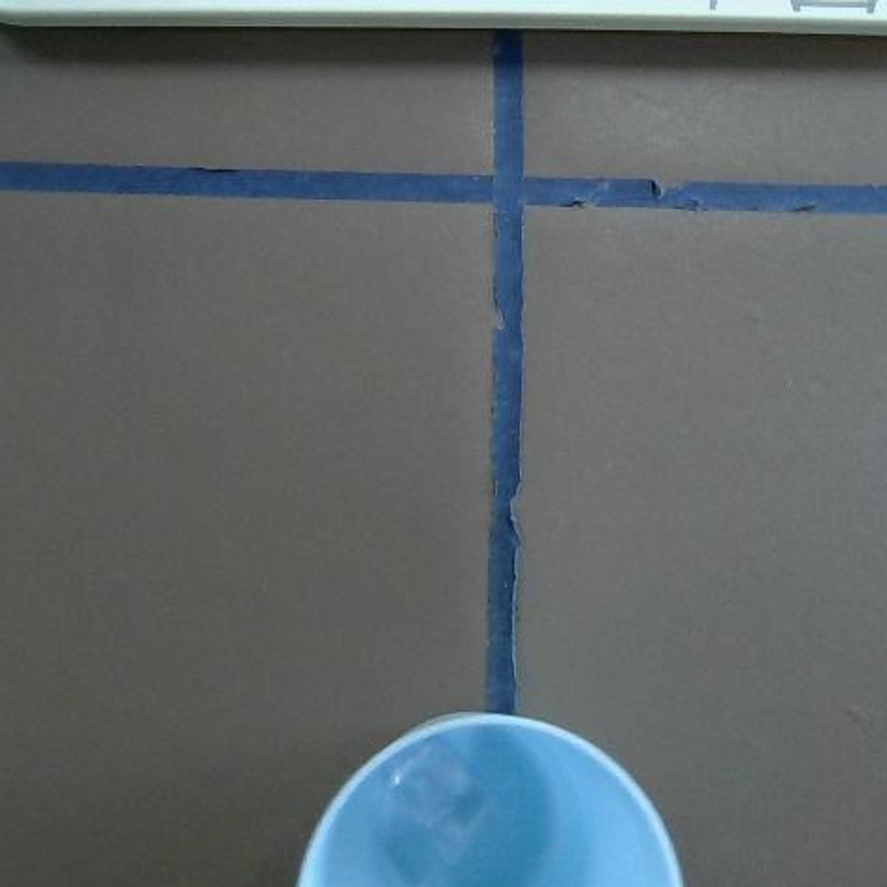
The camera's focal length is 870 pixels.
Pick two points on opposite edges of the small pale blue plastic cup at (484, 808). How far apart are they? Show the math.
Physical span: about 6.5 cm
Edges: (328, 808), (652, 808)
Span in the image = 652 - 328 = 324 px
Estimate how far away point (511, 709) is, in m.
0.26
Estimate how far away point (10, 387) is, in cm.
27.4
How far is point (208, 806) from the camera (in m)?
0.25
